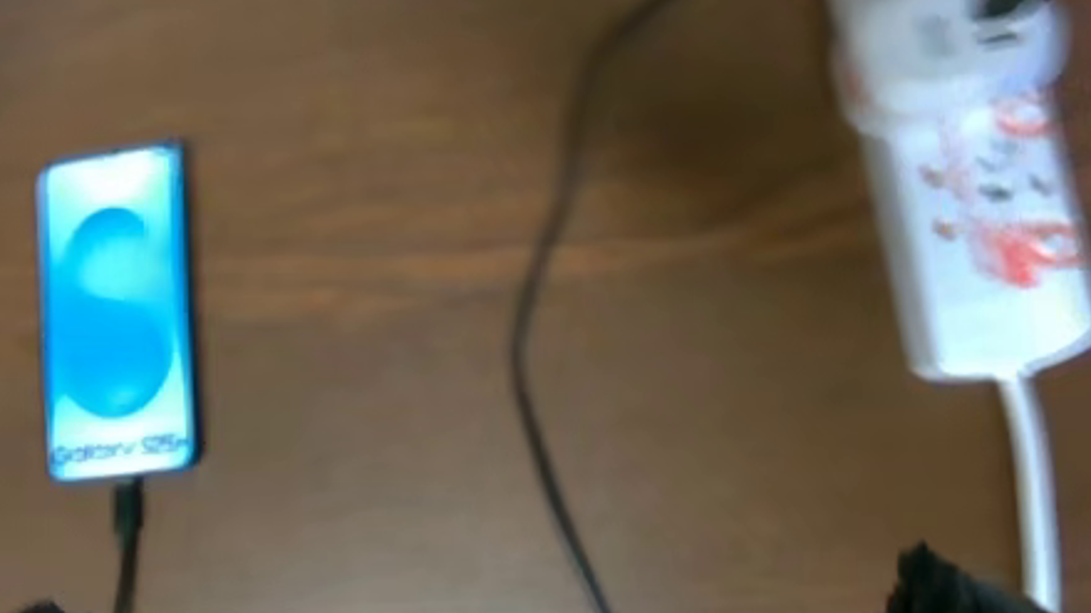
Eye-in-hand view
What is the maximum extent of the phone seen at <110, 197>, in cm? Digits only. 15.4
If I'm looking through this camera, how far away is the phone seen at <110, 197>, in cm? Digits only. 38.2
